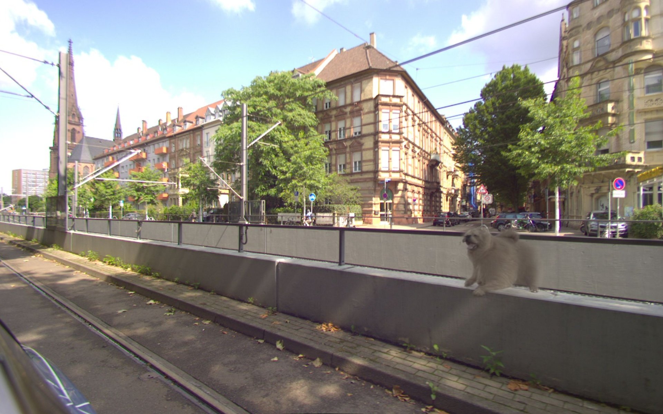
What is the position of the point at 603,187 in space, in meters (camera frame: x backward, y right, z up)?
(-23.71, 19.10, 1.26)

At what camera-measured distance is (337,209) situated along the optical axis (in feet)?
103

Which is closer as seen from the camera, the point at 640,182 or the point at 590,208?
the point at 640,182

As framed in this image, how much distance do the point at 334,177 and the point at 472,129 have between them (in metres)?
18.8

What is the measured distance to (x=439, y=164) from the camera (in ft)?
162

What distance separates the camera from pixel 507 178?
38.7 m

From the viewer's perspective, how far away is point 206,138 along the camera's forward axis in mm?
57079

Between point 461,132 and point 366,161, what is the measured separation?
16.3 meters

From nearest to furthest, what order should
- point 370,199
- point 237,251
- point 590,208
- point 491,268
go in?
point 491,268 < point 237,251 < point 590,208 < point 370,199

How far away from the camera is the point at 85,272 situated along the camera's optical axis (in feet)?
26.6

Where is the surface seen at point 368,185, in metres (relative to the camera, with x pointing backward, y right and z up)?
(-35.63, 4.37, 2.09)

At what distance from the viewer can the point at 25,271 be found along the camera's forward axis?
28.8 feet

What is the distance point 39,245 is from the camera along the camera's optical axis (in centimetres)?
1397

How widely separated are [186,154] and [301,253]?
52399 millimetres

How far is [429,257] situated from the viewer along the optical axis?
11.5m

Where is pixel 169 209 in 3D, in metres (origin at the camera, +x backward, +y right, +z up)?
(-60.91, -27.77, -0.66)

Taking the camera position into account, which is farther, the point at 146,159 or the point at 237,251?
the point at 146,159

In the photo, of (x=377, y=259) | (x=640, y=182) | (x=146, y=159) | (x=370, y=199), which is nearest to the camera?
(x=377, y=259)

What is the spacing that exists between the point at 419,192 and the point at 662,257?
115 feet

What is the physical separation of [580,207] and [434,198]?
2205 centimetres

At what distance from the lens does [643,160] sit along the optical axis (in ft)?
72.0

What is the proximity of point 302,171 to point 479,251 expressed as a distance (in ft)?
64.4

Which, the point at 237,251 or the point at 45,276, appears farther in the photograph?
the point at 237,251
